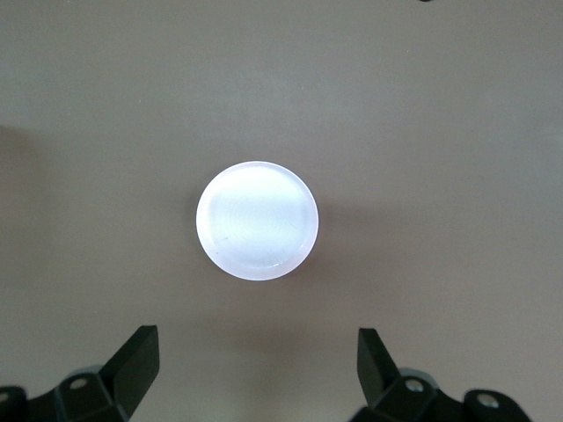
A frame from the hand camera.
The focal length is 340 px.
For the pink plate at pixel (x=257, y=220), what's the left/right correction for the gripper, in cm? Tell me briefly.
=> 2.7 centimetres left.
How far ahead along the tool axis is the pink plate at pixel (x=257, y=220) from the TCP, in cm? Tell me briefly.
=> Approx. 37.0 centimetres.
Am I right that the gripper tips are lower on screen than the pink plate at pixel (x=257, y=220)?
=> Yes.
